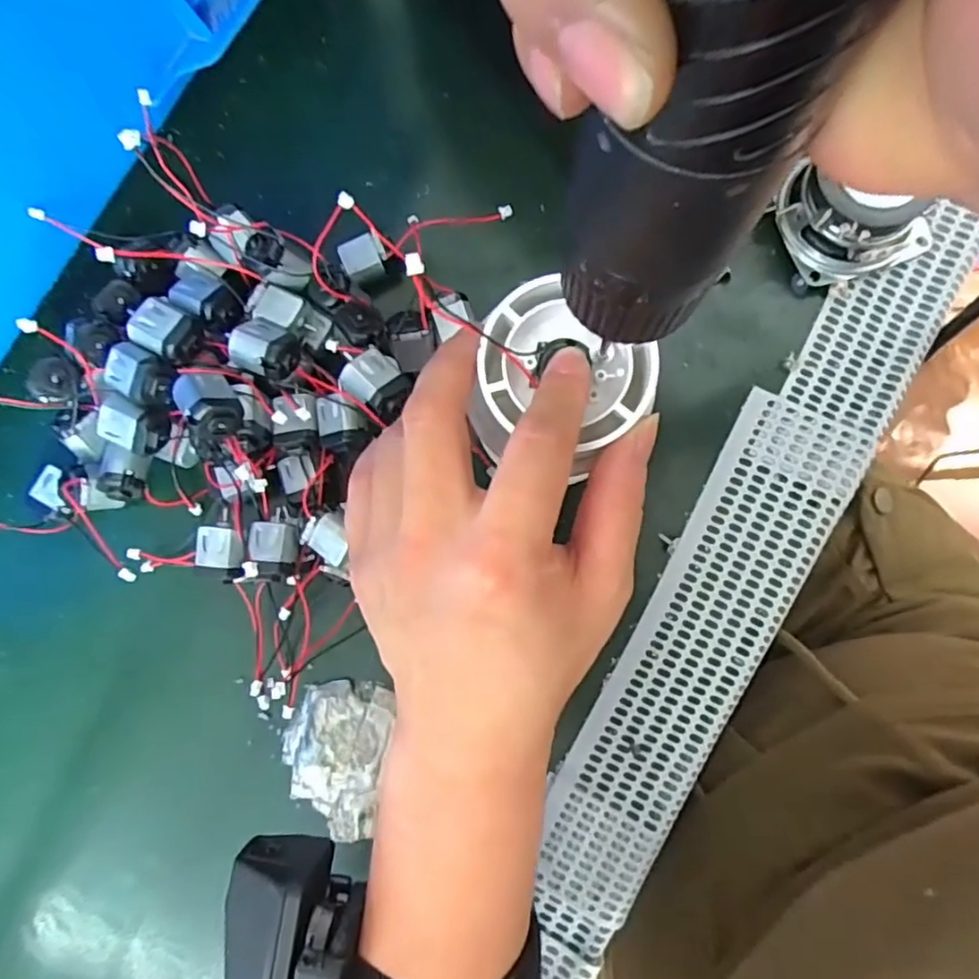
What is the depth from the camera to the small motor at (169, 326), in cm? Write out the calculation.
Edges: (133, 311), (198, 350)
Actual size across the line of sight ~ 2.9 cm
Size in the image = sqrt((198 - 133)**2 + (350 - 311)**2) = 76 px
Focal length ~ 630 px
Distance from the camera = focal length * actual size / size in the image = 630 * 2.9 / 76 = 24.0 cm
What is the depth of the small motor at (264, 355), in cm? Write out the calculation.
Edges: (229, 335), (300, 365)
Actual size across the line of sight ~ 2.9 cm
Size in the image = sqrt((300 - 229)**2 + (365 - 335)**2) = 77 px
Distance from the camera = focal length * actual size / size in the image = 630 * 2.9 / 77 = 23.7 cm
